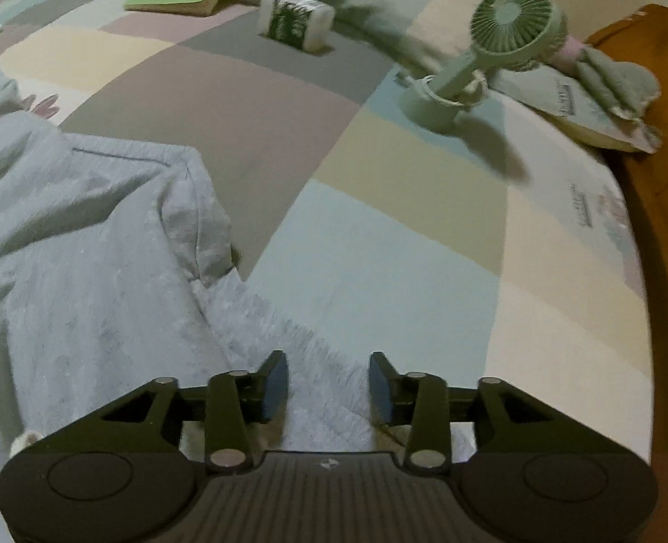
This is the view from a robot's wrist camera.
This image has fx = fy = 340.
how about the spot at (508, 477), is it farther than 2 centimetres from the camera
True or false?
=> True
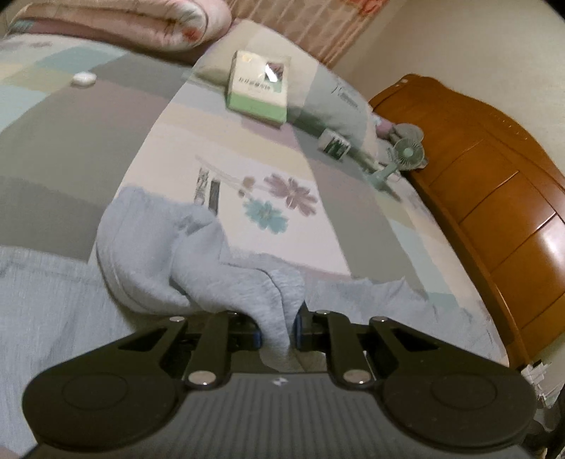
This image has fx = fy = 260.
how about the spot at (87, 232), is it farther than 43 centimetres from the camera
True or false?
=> False
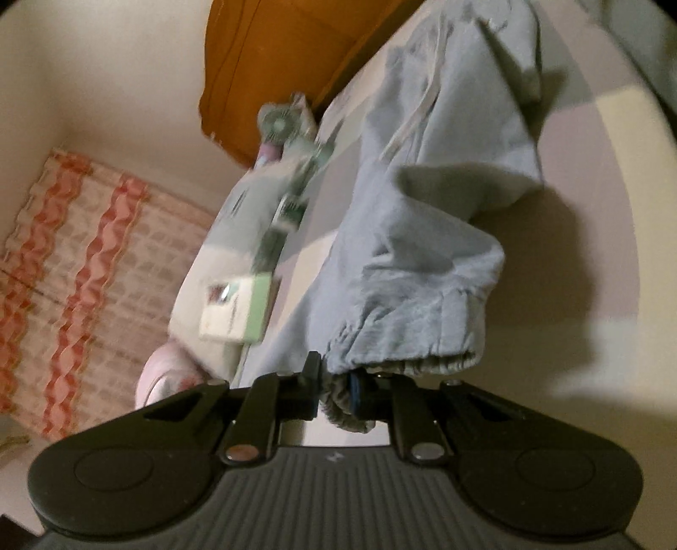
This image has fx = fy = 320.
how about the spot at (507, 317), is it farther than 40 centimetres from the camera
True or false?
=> False
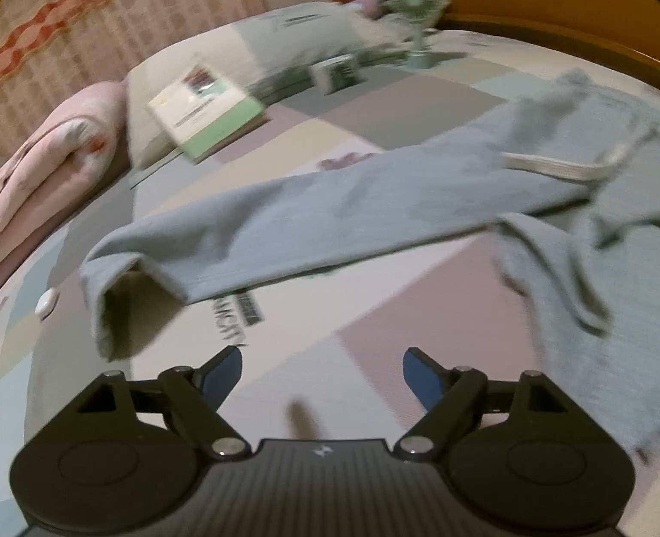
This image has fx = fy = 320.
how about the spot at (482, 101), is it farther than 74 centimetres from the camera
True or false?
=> False
